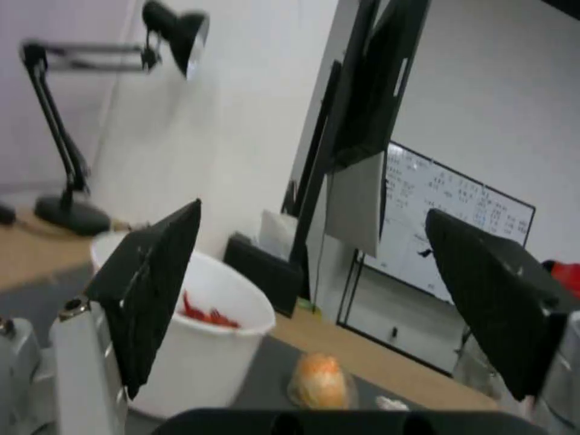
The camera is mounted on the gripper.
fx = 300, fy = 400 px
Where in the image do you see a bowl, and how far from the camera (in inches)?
(205, 356), 11.5 in

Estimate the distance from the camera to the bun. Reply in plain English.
Looks like 16.5 in.

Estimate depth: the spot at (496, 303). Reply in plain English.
Looks like 3.4 in.

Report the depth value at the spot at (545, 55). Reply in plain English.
117.4 in or so.

